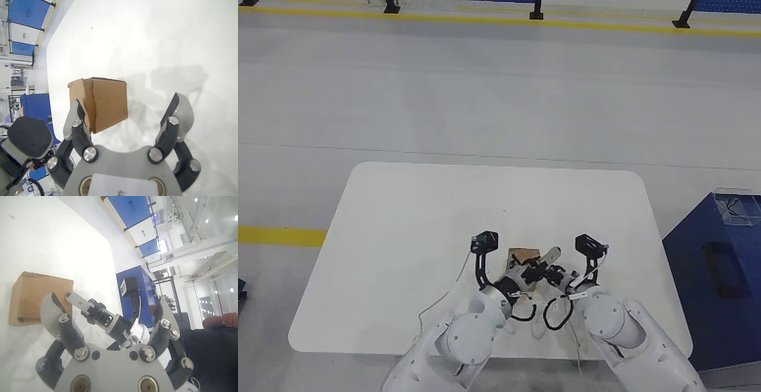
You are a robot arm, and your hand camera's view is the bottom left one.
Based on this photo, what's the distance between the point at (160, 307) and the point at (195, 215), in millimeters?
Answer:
6966 mm
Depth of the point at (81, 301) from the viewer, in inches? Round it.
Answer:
7 in
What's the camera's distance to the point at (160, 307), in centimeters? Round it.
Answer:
11 cm
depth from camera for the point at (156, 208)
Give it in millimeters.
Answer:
4481 mm
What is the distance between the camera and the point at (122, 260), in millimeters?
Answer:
2700 mm
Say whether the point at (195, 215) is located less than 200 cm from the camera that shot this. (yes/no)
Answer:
no
